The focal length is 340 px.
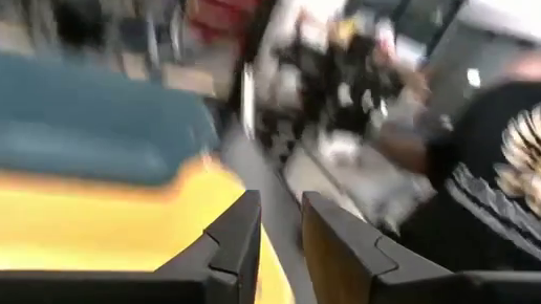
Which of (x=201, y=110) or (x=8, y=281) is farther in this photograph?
(x=201, y=110)

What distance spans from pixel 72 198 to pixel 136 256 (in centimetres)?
9.2

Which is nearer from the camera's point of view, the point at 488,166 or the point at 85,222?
the point at 85,222

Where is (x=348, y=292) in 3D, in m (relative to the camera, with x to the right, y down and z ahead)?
(0.015, 0.027, 0.067)

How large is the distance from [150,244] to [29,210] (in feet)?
0.385

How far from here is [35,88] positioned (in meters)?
0.374

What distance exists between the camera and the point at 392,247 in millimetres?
69

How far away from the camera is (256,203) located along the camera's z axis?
92 millimetres

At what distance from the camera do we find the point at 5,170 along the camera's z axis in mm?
281

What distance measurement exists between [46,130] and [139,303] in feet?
1.494

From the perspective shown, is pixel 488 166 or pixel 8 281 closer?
pixel 8 281

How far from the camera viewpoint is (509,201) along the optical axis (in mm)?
489

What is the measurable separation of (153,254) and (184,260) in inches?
13.08

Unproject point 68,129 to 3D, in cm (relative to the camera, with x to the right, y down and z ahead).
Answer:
(-25.8, -2.9, 41.5)

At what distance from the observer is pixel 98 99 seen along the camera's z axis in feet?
1.364

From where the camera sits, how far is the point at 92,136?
430 millimetres

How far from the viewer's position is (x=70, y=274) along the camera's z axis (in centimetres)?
3.6

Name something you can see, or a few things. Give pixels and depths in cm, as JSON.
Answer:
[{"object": "black shirt", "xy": [517, 165], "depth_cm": 49.5}]
